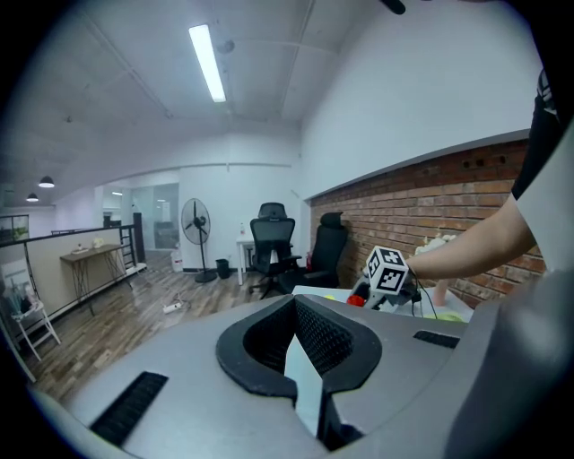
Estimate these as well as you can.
**Question:** How far is the surface at (244, 127) located from the surface at (378, 238)? A rough figure will do. Say it as you would aloud.
**Answer:** Three hundred three centimetres

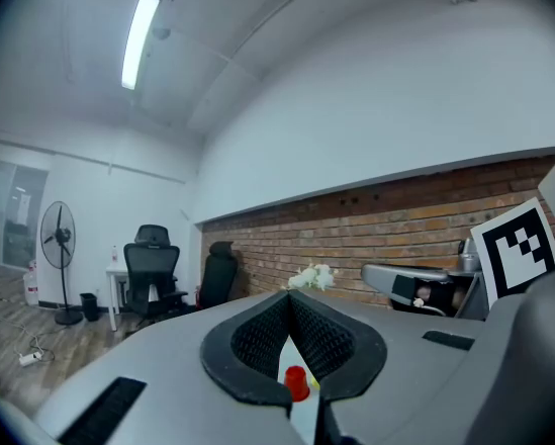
**Question:** How far is the surface at (369, 229) located from the surface at (217, 148)? A rough figure will do. Say it as you would aloud.
**Answer:** Two hundred eighteen centimetres

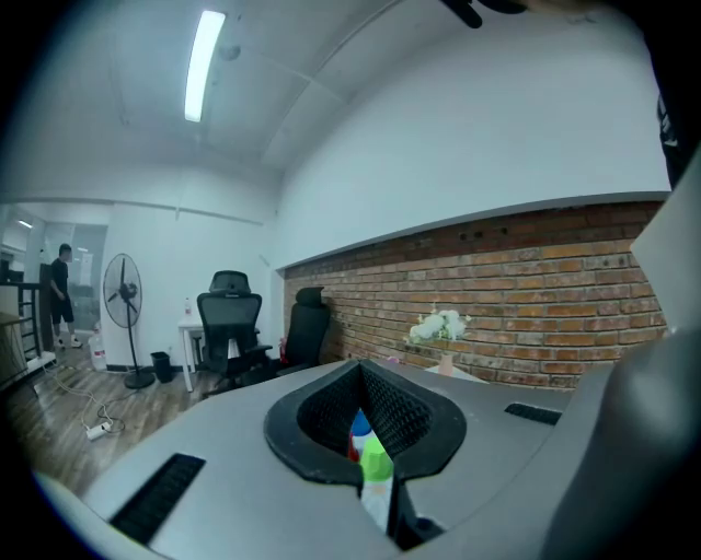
**Question:** How far is the surface at (254, 291) located from the surface at (244, 321)? A rough figure will do. Say it as you would aloud.
**Answer:** One hundred eight centimetres

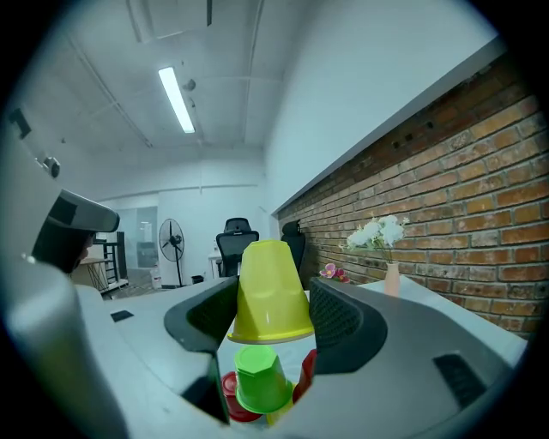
**Question:** How far is the surface at (244, 188) located from the surface at (206, 141)? A rough figure will do. Say it as you would aloud.
**Answer:** One hundred forty-eight centimetres

